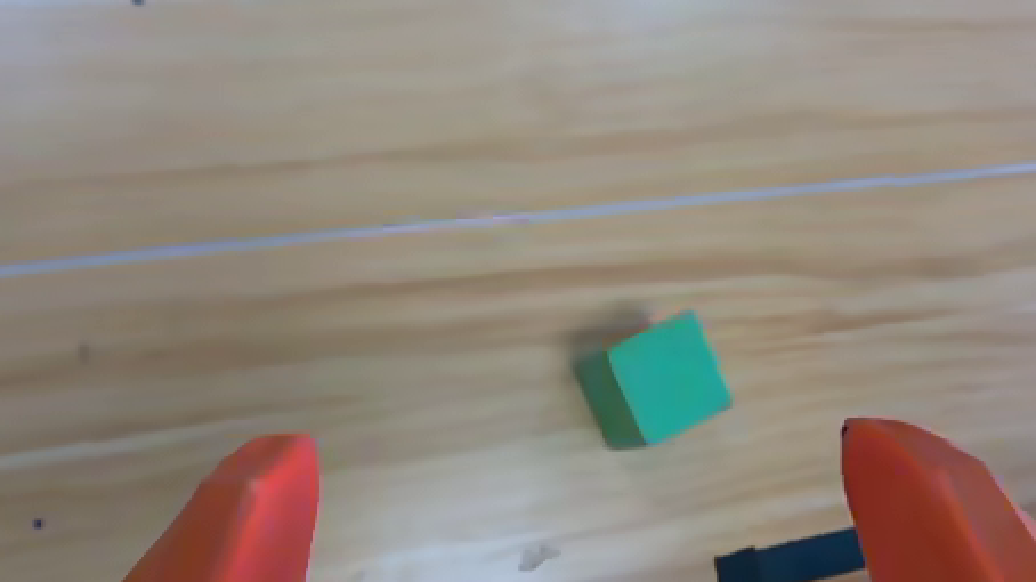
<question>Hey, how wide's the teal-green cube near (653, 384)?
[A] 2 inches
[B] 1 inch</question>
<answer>[A]</answer>
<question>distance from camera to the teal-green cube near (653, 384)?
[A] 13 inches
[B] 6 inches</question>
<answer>[A]</answer>
